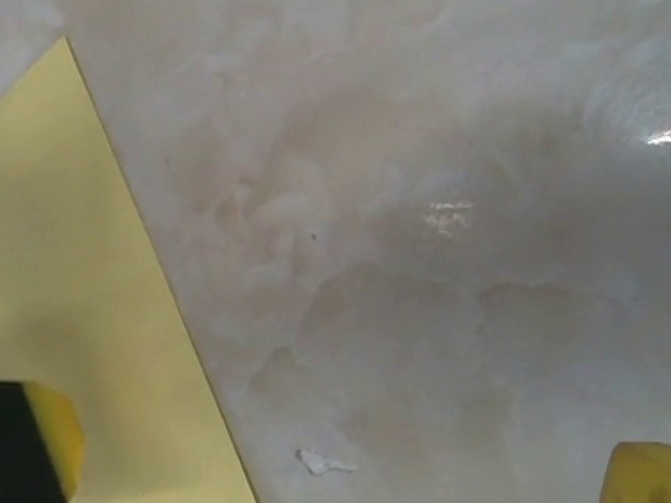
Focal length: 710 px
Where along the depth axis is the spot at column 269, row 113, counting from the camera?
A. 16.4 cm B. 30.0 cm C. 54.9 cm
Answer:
A. 16.4 cm
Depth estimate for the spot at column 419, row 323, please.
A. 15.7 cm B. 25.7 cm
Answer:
A. 15.7 cm
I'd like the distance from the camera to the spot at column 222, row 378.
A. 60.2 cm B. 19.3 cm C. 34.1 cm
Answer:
B. 19.3 cm
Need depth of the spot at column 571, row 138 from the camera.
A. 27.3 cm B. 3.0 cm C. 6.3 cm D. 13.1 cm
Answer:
D. 13.1 cm
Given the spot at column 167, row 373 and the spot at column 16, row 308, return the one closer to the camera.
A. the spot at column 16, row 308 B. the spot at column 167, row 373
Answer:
B. the spot at column 167, row 373
